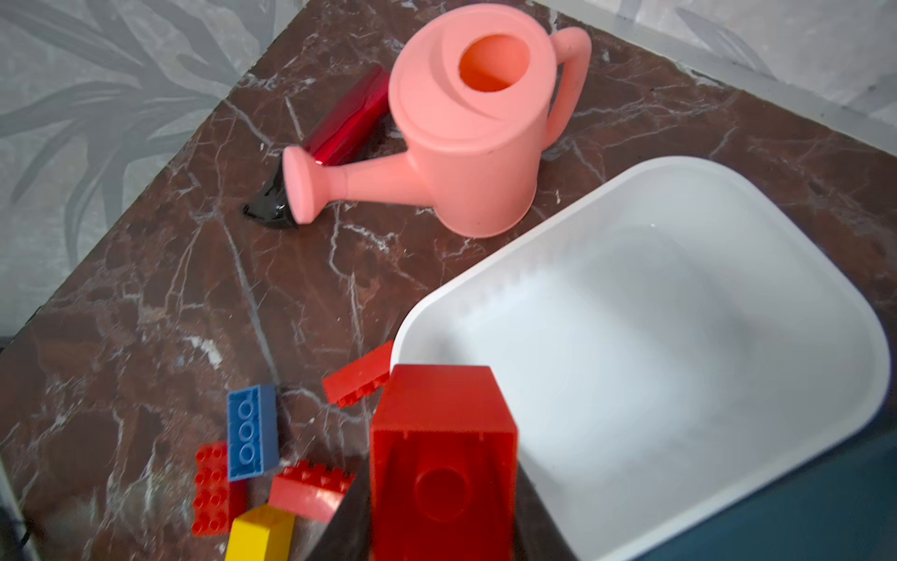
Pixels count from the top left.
Input: Looking at the blue brick seen at x=253, y=454, how wide is it (centimetres)?
Output: I'd put it at 4 cm.
